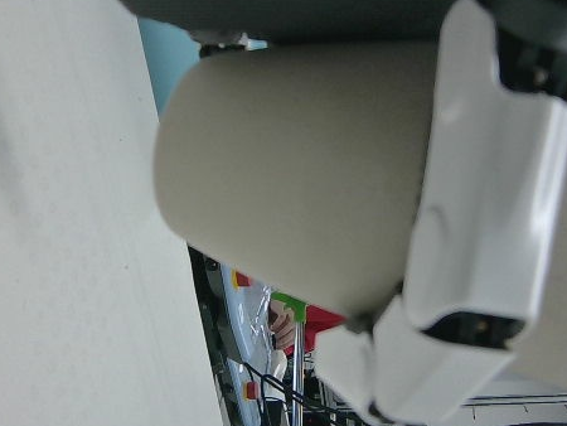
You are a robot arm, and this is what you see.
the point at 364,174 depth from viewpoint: 10.4 cm
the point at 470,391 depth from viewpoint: 9.4 cm
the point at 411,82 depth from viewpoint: 10.5 cm
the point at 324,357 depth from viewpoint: 12.9 cm
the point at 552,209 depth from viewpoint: 7.7 cm
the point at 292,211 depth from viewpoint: 11.2 cm
